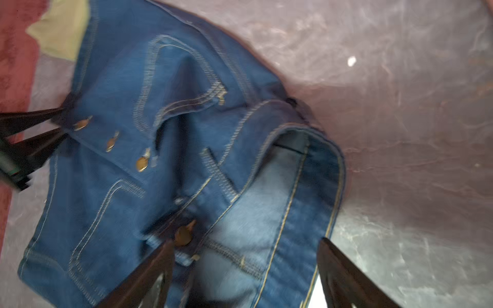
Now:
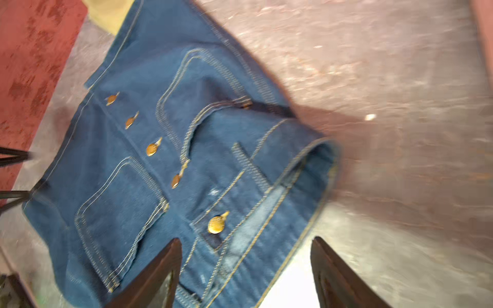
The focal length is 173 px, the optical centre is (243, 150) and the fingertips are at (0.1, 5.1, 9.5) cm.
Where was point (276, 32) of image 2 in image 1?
[233, 4]
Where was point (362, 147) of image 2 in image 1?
[351, 96]
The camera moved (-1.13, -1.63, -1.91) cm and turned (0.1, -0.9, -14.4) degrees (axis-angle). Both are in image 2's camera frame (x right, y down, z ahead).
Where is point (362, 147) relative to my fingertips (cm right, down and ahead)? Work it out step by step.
Match in image 1: (351, 96)
Lens distortion: small, but non-square pixels can throw off triangulation
Estimated depth ≈ 17.3 cm
Right of the camera = (x - centre x) · depth / focal length = (362 - 243) · 17.3 / 173 = 11.9 cm
Down from the camera = (y - centre y) · depth / focal length = (147 - 150) · 17.3 / 173 = -0.3 cm
From the fingertips = (right, down, depth) - fingertips = (11.9, -0.3, 17.3) - (0.1, 5.1, 9.5) = (11.8, -5.4, 7.8) cm
Is that point where the fingertips would close? no
